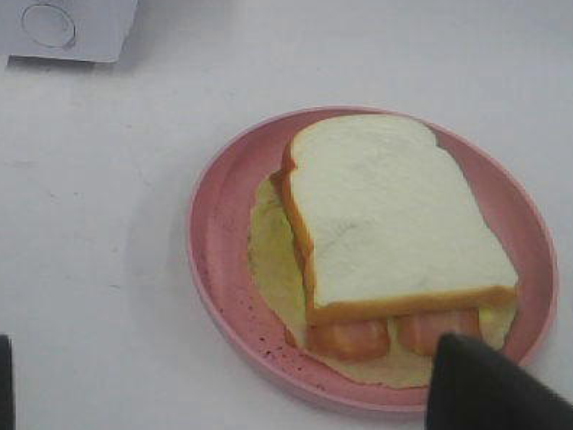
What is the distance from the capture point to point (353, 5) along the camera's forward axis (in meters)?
0.606

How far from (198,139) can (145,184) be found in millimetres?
54

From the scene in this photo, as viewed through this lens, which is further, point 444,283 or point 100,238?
point 100,238

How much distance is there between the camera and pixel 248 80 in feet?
1.758

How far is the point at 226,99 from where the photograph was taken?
0.522 meters

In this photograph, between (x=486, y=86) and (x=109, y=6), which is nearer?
(x=109, y=6)

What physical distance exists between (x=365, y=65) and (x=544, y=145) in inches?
5.51

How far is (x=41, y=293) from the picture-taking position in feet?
1.336

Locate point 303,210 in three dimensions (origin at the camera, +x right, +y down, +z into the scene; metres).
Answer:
(0.009, -0.002, 0.396)

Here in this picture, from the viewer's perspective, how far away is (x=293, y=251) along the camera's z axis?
407 mm

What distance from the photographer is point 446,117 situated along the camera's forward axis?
1.739 ft

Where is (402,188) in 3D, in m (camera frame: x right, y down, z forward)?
(0.065, -0.015, 0.412)

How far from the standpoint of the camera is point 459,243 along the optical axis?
0.393 meters

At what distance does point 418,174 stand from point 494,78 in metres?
0.182

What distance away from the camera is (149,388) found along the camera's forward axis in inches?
14.93

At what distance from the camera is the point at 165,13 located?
0.577 metres

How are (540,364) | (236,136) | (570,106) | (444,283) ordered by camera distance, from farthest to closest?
(570,106) > (236,136) > (540,364) > (444,283)

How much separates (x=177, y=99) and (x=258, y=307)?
18.5cm

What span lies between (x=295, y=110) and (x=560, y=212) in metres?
0.187

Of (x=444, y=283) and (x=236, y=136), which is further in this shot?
(x=236, y=136)

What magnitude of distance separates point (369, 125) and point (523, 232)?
0.110m

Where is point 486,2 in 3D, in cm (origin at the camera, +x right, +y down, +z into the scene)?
(16.7, -17.9, 62.4)

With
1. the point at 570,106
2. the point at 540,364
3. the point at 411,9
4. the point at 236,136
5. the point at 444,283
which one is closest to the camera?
the point at 444,283
